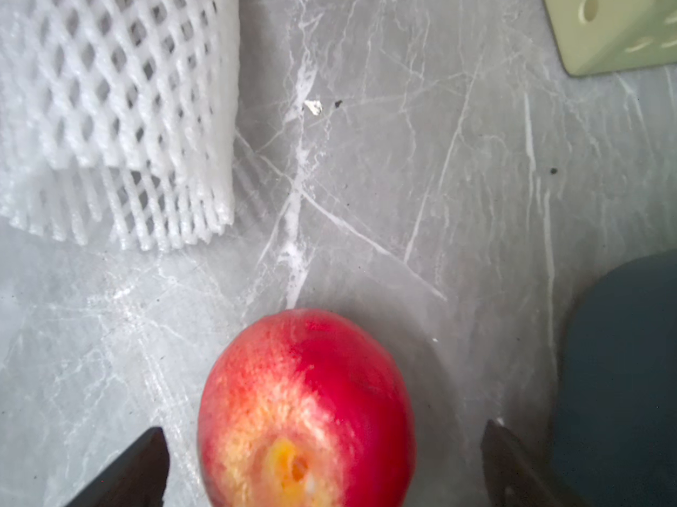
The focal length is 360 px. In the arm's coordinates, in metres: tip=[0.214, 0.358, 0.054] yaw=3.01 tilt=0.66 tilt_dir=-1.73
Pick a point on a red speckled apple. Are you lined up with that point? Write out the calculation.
Red speckled apple: pixel (307, 449)
Spot straight below the gripper: (329, 447)
Offset right in the picture ≈ -0.005 m
Offset up in the picture ≈ 0.001 m
Picture right, in the arm's axes = (cos(yaw), sin(yaw)) = (cos(3.01), sin(3.01)) = (-0.991, 0.131)
Picture up, in the arm's axes = (-sin(yaw), cos(yaw)) = (-0.131, -0.991)
Move = offset right · picture right + offset up · picture up = -0.005 · (-0.991, 0.131) + 0.001 · (-0.131, -0.991) = (0.005, -0.002) m
New position = tip + move = (0.214, 0.358) + (0.005, -0.002) = (0.219, 0.356) m
Distance to move = √(0.005² + (-0.002)²) = 0.005 m
Lined up (within 0.02 m)? 0.005 < 0.02, so yes
